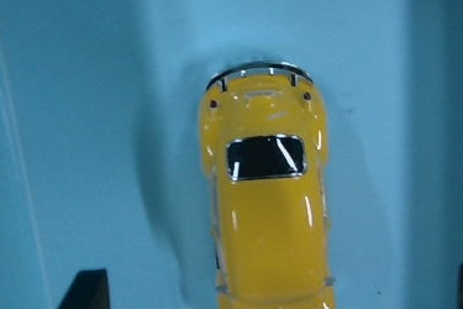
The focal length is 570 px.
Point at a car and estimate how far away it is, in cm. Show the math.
Position in the image: (263, 121)
Endpoints: (212, 210), (324, 203)
Size in the image = sqrt((324 - 212)**2 + (210 - 203)**2) = 112 px
Actual size ~ 3.8 cm
Distance from the camera = focal length * actual size / size in the image = 570 * 3.8 / 112 = 19.3 cm
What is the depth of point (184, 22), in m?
0.21
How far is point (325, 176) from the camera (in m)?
0.23
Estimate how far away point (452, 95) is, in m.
0.22
